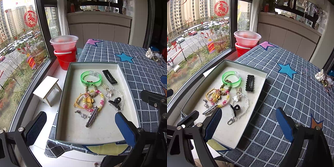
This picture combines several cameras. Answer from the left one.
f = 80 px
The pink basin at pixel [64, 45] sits 93.7cm from the camera.
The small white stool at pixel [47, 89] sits 76.8cm from the camera.
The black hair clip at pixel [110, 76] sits 30.2cm from the camera.
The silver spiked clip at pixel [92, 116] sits 20.0cm from the camera.
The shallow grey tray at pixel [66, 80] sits 27.1cm from the camera.
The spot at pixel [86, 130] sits 18.4cm from the camera.
